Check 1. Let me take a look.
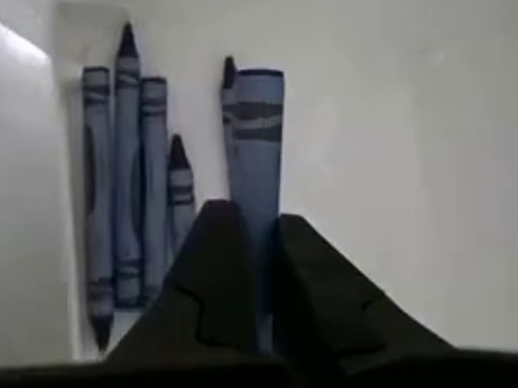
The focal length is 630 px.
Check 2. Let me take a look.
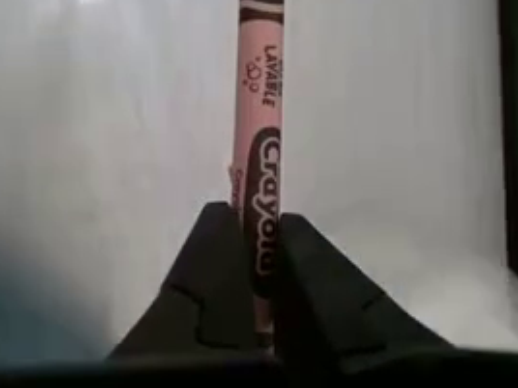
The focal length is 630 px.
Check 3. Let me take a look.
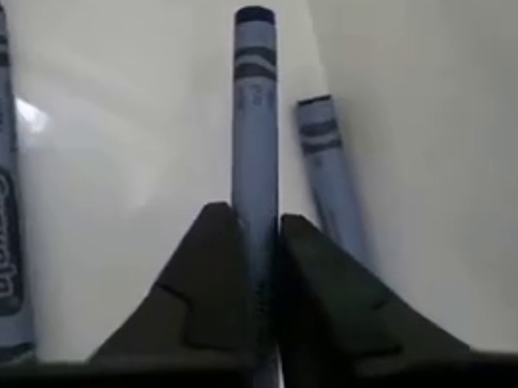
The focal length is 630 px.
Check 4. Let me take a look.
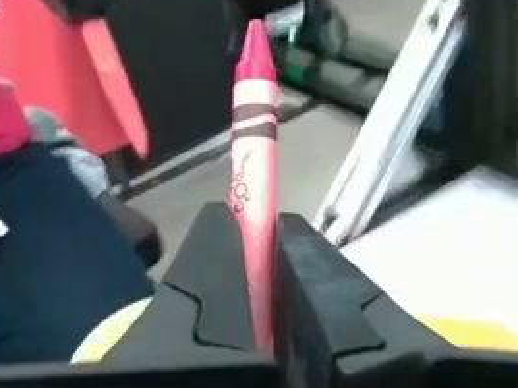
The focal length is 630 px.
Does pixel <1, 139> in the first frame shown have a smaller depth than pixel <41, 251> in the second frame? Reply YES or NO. YES
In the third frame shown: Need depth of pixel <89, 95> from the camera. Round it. 5 inches
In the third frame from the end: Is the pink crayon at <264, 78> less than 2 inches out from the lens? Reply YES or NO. NO
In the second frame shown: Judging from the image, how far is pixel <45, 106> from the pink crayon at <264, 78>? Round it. 6 inches
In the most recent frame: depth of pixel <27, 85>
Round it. 61 inches
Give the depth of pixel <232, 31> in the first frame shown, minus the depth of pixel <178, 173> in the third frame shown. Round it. 3 inches
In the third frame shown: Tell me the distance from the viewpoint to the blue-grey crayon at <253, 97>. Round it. 4 inches
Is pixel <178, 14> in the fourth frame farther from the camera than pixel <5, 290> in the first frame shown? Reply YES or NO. YES
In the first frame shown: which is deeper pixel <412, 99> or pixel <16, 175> pixel <412, 99>
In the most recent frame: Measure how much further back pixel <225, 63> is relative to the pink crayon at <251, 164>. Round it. 70 inches
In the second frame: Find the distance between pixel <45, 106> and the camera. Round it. 9 inches
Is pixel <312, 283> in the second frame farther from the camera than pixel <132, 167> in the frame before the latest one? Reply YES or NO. NO
